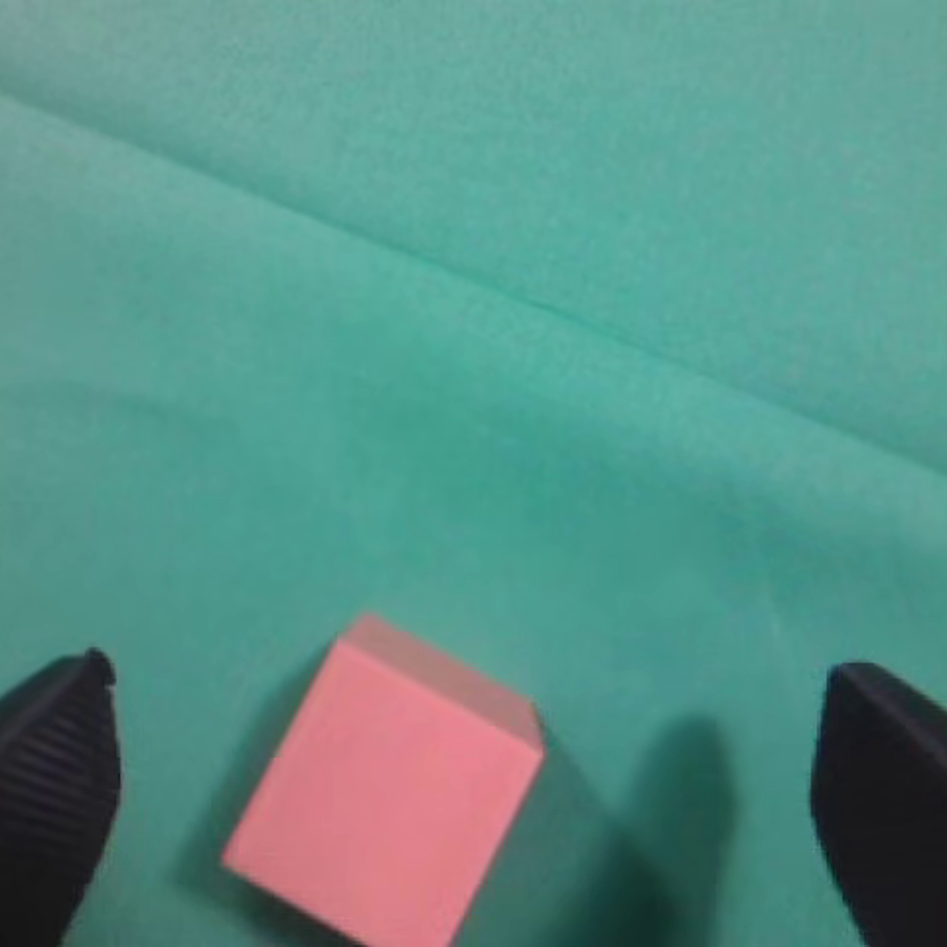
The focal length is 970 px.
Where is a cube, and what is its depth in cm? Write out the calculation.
Pixel: (405, 768)
Opposite edges: (287, 736), (497, 848)
Span in the image = sqrt((497 - 287)**2 + (848 - 736)**2) = 238 px
Physical span ~ 3.2 cm
Depth = focal length * physical span / span in the image = 970 * 3.2 / 238 = 13.0 cm
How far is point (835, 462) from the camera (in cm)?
16.0
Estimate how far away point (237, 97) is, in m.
0.17
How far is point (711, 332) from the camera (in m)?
0.16
